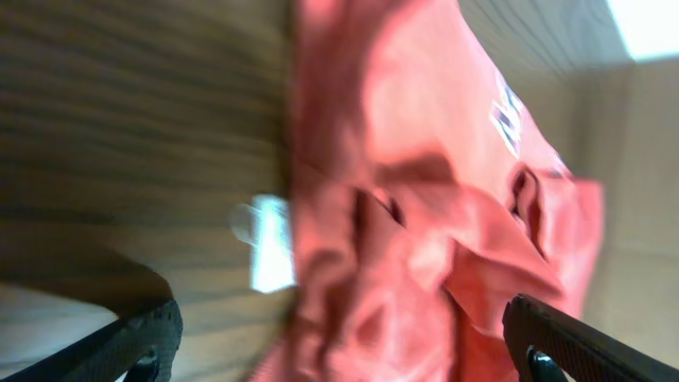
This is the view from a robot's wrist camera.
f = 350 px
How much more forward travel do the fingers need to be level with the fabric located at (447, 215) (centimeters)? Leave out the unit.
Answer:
5.5
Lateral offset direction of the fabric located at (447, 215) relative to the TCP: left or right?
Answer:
right
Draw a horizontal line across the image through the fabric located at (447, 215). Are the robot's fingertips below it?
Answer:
yes
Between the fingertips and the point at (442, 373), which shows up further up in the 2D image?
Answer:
the fingertips
